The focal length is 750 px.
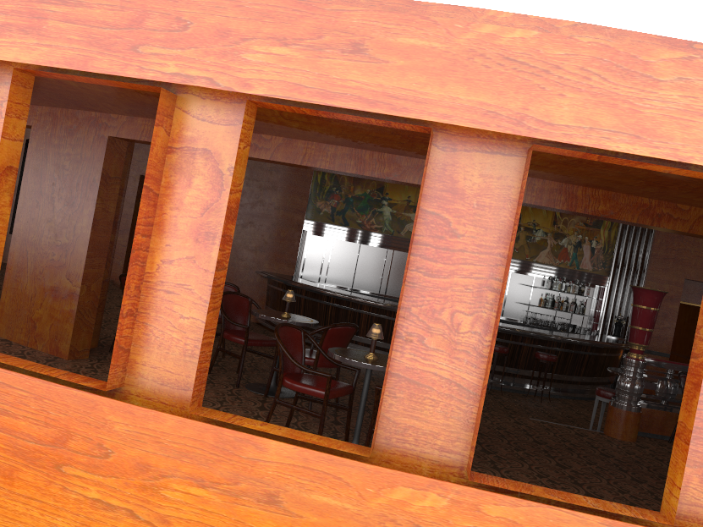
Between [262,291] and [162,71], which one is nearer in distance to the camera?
[162,71]

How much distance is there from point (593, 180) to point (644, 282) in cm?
1063

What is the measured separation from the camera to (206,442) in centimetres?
330

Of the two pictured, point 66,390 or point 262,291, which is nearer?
point 66,390

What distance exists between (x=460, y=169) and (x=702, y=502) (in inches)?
69.3

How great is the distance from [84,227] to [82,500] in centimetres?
375

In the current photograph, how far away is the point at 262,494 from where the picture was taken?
10.7ft

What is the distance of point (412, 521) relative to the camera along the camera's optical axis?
3164 mm

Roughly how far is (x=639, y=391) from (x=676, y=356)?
11.7 meters

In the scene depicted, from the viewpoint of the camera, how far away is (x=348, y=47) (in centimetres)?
321

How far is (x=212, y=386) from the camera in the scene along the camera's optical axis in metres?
6.78

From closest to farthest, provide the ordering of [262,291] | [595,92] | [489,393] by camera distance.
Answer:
[595,92] < [489,393] < [262,291]

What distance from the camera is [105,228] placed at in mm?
6811

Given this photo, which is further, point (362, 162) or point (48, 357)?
point (48, 357)

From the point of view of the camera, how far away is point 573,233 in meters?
15.3

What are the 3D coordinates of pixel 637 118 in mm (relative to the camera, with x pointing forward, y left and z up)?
(3065, -1152, 584)

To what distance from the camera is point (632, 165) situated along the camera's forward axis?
3239mm

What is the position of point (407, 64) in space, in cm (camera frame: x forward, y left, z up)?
(316, -23, 84)

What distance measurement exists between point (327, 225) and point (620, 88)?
1222 centimetres

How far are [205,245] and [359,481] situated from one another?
50.9 inches

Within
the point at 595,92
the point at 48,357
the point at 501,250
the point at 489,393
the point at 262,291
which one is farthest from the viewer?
the point at 262,291

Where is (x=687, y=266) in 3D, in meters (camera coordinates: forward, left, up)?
(15.12, -6.64, -0.06)

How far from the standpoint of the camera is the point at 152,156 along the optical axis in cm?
347
